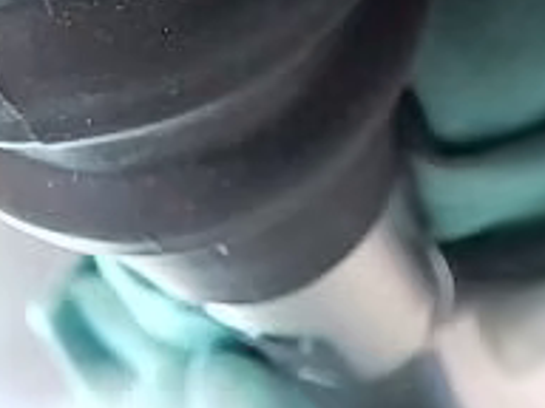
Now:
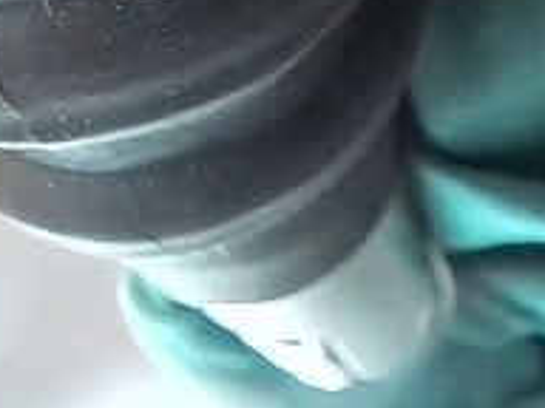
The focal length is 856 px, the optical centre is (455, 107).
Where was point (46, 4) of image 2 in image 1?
on the gripper
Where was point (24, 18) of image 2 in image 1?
on the gripper
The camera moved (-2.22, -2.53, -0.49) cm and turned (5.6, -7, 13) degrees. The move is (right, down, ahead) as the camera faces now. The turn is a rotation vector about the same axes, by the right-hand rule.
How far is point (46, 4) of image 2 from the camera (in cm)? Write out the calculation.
In image 1: it moves with the camera, so can't triangulate
Depth: about 5.8 cm
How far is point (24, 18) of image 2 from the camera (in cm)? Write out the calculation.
In image 1: it moves with the camera, so can't triangulate
Depth: about 6.1 cm
